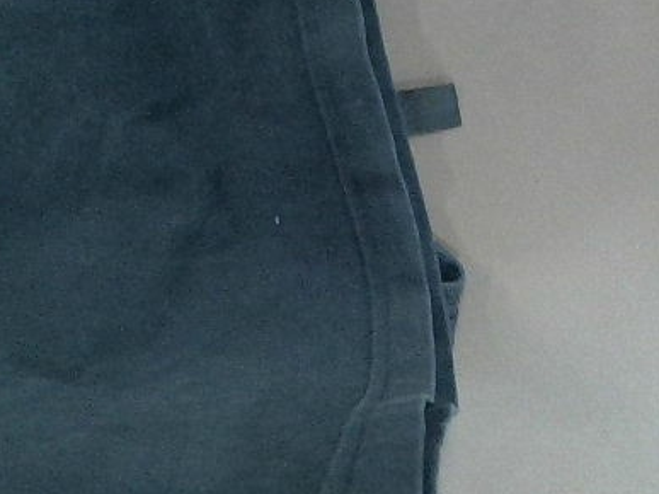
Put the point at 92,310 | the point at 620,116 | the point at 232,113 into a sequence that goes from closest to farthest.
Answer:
the point at 620,116, the point at 232,113, the point at 92,310

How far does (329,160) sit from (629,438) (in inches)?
6.27

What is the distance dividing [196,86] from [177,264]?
0.07 meters

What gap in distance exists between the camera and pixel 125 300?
30.8cm

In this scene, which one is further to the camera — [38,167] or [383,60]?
[38,167]

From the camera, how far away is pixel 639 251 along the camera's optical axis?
0.920 ft

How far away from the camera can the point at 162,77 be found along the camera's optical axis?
0.29 m

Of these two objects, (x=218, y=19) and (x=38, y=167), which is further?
(x=38, y=167)

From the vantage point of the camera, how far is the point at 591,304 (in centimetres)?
29.1

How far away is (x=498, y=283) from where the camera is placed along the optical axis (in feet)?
0.97

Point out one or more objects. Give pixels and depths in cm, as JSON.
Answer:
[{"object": "small black tag", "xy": [428, 104], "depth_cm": 27.6}]

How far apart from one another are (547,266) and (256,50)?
132mm

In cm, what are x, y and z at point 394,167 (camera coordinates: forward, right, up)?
(28.8, 2.4, 2.9)

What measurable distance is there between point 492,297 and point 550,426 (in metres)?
0.06

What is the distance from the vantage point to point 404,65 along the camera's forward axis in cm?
27.3

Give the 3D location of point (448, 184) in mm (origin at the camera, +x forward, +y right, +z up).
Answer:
(285, 43, 23)

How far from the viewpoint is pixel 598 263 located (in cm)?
28.5

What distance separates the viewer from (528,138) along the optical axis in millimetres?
274
